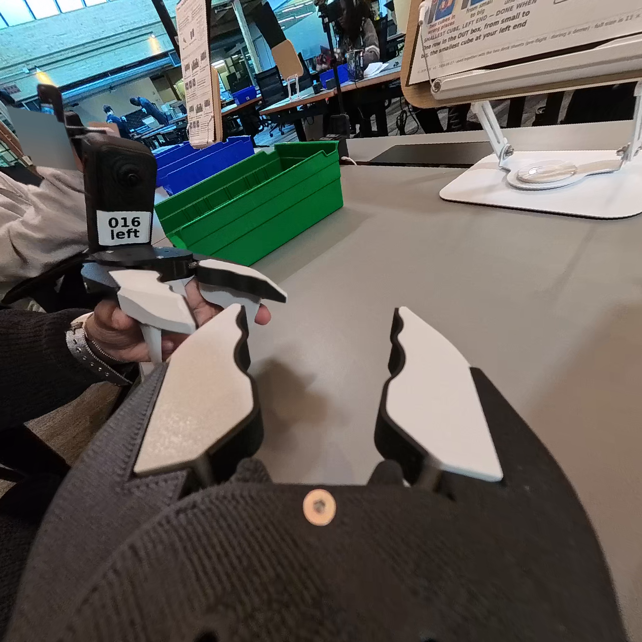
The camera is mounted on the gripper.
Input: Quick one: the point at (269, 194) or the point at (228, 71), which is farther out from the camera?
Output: the point at (228, 71)
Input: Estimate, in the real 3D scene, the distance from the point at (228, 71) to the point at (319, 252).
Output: 262.0 in
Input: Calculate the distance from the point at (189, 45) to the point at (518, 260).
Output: 55.0 in
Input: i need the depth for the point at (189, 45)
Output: 39.7 in
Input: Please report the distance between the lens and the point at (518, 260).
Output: 11.0 in
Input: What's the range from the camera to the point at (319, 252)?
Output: 16.1 in
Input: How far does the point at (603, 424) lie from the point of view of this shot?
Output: 6.5 in
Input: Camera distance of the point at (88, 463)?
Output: 2.4 in
